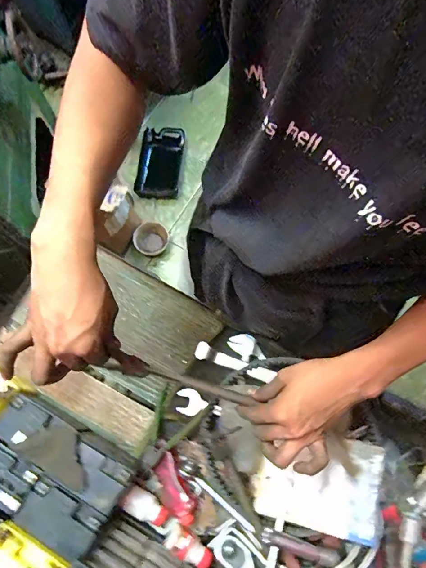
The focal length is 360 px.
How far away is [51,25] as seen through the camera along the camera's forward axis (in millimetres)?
1482

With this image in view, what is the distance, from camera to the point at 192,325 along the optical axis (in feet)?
2.173

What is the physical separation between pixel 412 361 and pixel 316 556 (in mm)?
286

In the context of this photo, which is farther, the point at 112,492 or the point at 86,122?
the point at 112,492

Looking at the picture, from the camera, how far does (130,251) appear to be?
145.2cm

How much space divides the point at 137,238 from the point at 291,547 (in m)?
1.226

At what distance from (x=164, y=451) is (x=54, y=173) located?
1.360 ft

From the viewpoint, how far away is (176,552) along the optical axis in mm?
500

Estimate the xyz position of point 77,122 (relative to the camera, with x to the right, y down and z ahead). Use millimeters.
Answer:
(-133, -156, 369)

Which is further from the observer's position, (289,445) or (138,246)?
(138,246)

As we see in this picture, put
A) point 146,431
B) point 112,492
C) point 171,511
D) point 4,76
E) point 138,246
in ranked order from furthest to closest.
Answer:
point 138,246 > point 4,76 > point 146,431 > point 171,511 > point 112,492

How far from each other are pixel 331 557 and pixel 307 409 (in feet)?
0.779

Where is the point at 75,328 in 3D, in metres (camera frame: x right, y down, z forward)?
(-0.132, 0.044, 0.341)

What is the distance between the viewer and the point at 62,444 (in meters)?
0.498

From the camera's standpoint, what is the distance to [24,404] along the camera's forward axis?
539mm

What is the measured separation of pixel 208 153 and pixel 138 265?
23.62 inches

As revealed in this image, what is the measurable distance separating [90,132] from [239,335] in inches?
15.47

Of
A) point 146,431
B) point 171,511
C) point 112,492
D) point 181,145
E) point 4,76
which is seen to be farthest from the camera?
point 181,145

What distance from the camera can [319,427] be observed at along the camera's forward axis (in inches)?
15.54

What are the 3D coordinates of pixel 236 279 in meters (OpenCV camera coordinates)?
(0.031, -0.003, 0.480)

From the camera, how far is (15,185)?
1.079 meters

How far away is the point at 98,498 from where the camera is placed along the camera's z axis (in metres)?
0.467

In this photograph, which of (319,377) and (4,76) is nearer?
(319,377)
